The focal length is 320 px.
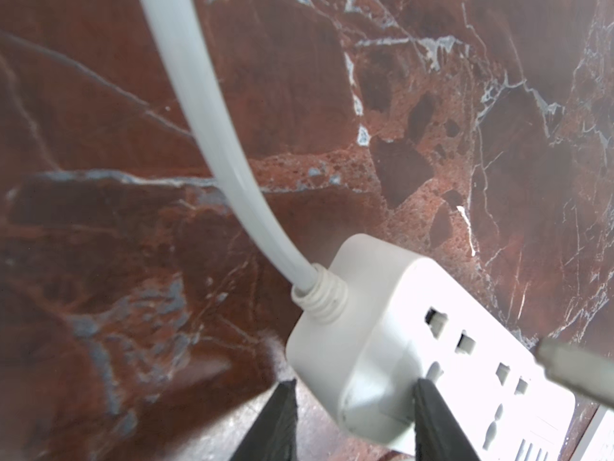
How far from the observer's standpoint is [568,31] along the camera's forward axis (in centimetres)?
15.1

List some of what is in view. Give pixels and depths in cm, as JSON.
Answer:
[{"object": "strip", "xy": [419, 352], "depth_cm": 9.0}]

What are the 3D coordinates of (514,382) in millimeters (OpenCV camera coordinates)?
(83, 57, 120)

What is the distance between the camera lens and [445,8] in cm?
11.2

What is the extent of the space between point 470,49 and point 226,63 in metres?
0.100

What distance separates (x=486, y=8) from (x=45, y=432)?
18.9cm

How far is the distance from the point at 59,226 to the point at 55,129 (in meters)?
0.019

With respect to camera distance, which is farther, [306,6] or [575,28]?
[575,28]

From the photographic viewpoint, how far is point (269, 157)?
0.307ft

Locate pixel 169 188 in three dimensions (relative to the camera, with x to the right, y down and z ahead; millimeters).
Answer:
(-33, -10, 84)

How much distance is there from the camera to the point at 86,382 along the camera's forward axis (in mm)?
85

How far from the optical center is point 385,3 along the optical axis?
0.331 feet

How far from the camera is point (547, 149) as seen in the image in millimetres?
158

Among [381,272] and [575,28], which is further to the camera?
[575,28]

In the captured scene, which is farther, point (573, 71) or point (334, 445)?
point (573, 71)

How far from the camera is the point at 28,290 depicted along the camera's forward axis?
0.077 meters

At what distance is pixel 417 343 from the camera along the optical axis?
8.9cm

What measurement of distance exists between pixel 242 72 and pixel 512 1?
12.9cm
